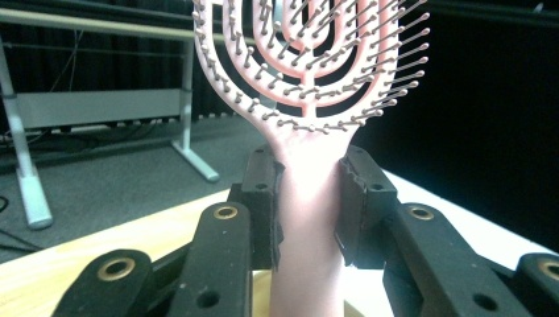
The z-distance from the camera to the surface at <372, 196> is 0.07 m.
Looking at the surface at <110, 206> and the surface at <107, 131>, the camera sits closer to the surface at <110, 206>.
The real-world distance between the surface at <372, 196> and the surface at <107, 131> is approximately 2.06 m.
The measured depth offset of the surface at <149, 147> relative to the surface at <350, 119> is 1.64 m.
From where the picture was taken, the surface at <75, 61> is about 1.38 m away.
